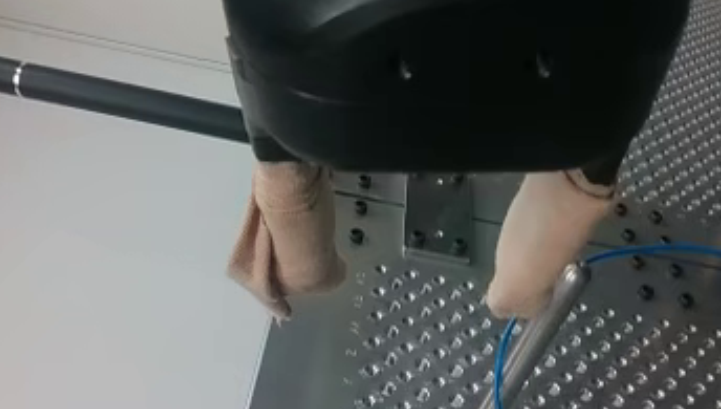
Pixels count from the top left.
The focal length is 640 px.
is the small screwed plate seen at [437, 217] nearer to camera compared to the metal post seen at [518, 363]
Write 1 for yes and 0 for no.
0
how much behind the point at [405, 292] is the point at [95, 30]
about 53.3 inches
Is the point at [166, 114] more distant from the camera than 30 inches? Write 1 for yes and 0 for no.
0
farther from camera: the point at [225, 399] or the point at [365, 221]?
the point at [225, 399]
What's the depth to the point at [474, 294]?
about 16.7 inches
